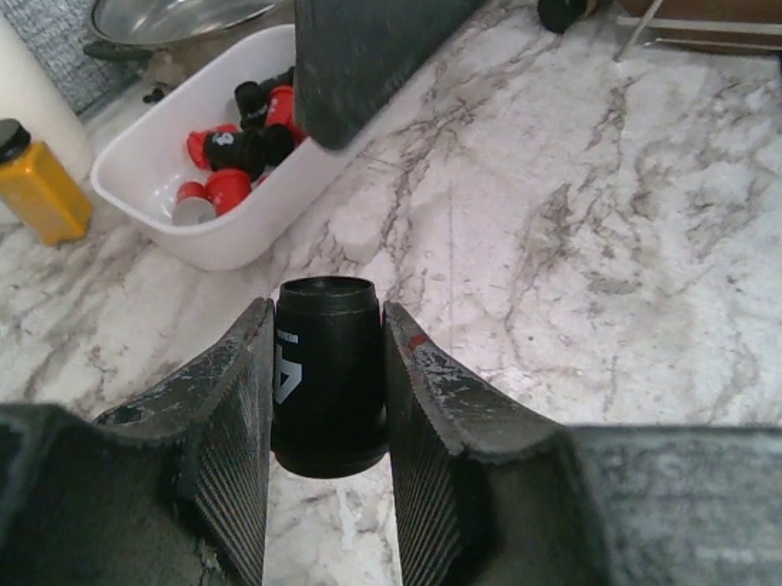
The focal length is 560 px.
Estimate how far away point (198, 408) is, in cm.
7.9
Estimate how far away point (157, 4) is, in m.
0.664
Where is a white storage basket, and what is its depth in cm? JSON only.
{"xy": [225, 223], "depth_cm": 36.6}
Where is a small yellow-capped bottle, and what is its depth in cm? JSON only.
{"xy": [23, 180], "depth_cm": 42.7}
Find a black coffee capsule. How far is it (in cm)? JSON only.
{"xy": [328, 379], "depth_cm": 12.7}
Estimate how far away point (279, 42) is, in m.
0.527
